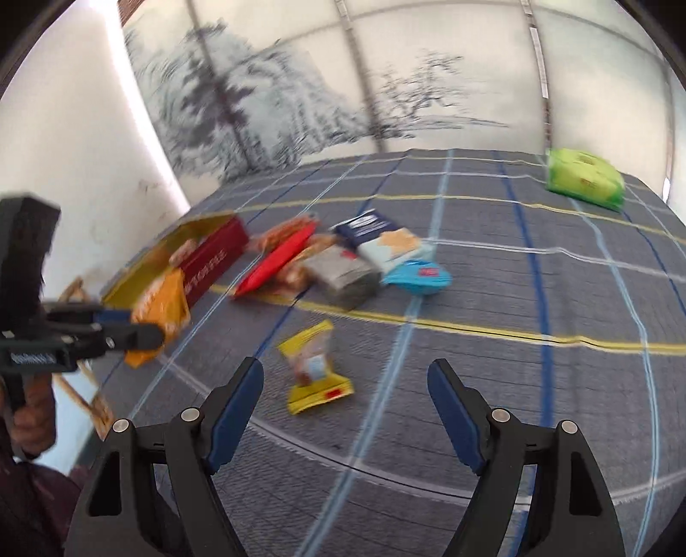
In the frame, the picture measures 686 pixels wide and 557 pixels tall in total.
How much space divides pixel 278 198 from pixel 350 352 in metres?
0.41

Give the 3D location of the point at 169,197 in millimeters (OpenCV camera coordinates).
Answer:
(-904, -479, 1082)

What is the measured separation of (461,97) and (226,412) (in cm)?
77.0

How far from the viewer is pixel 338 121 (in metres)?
0.69

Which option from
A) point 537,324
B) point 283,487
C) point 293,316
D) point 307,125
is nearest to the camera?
point 283,487

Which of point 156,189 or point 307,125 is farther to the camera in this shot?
point 156,189

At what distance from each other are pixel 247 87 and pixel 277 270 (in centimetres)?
81.5

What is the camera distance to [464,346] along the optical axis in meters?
0.16

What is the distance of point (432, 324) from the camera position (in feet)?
0.60

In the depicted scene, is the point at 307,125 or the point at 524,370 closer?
the point at 524,370

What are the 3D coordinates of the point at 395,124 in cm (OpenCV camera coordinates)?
(14.7, -47.4, 63.6)

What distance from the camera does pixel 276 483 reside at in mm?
121

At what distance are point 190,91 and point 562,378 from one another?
1.24 m

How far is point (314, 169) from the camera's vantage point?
61.3cm

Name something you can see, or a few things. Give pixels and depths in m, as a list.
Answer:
- yellow-edged snack packet (315, 369): 0.153 m

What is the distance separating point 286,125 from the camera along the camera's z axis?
734 millimetres

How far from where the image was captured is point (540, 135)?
45.5 centimetres

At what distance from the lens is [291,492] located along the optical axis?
4.57 inches
